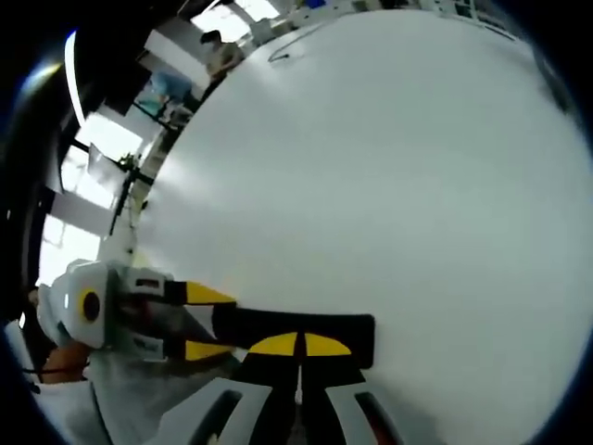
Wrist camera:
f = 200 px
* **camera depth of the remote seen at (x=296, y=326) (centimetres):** 12.8
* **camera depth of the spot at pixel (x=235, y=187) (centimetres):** 24.2
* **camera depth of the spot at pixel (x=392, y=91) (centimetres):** 16.4
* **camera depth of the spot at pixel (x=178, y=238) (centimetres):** 29.3
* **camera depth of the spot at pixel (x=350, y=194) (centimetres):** 15.4
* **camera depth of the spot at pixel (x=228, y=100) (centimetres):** 43.7
